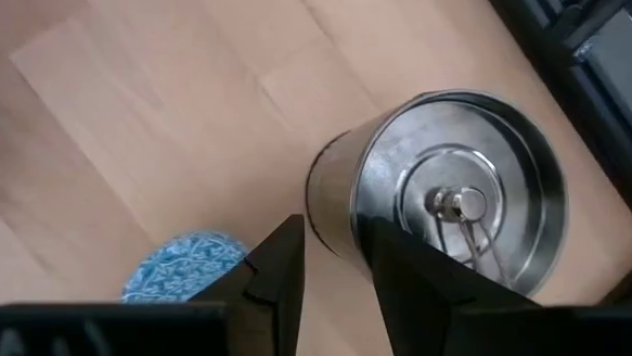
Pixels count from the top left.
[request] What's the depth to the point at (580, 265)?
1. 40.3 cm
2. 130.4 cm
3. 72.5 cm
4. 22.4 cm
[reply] 4.
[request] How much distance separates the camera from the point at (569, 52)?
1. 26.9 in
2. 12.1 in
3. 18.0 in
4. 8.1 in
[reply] 4.
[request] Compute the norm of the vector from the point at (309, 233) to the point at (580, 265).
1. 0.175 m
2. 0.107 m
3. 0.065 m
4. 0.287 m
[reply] 1.
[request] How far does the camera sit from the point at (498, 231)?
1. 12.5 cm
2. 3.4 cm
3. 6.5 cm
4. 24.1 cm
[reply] 1.
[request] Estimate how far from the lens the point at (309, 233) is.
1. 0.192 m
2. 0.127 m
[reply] 1.
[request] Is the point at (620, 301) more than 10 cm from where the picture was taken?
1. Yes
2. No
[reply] 1.
